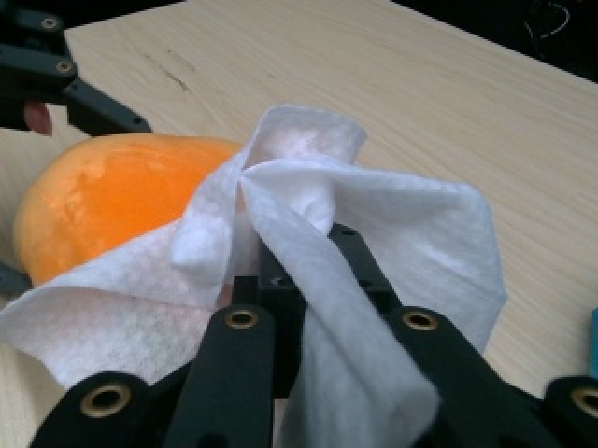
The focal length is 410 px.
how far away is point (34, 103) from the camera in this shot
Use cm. About 17 cm.
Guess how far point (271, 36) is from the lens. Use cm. About 46 cm.
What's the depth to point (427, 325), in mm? About 72 mm.
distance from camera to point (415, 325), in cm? About 7 cm.
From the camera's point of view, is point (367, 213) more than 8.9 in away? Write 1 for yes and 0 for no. 0
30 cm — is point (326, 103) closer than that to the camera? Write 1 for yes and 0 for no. 0
